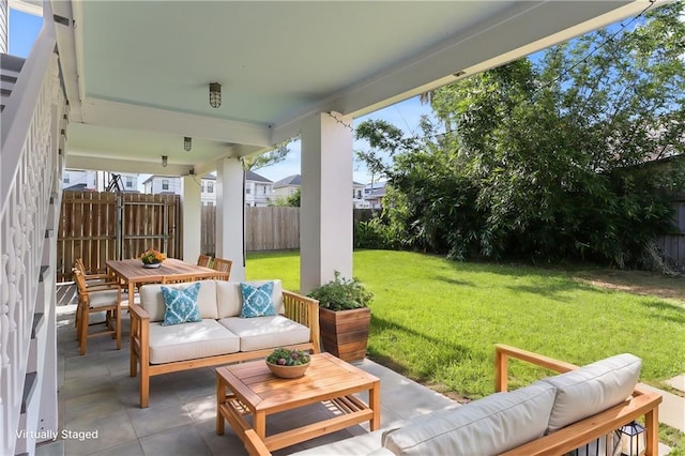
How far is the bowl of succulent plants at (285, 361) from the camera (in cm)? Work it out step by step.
Edge pixels: (265, 362), (310, 362)
Physical span ≈ 30.3 cm
Apparent span = 310 - 265 = 45 px
Focal length ≈ 400 px
Distance from the camera = focal length × physical span / apparent span = 400 × 30.3 / 45 = 269.3 cm
